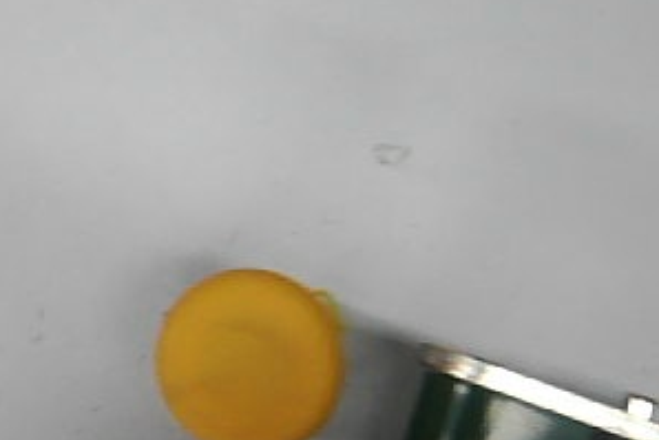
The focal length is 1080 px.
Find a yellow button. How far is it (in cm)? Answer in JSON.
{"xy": [250, 341], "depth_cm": 21.9}
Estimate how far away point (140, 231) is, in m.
0.292
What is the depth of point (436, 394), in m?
0.228
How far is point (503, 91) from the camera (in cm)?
29.6
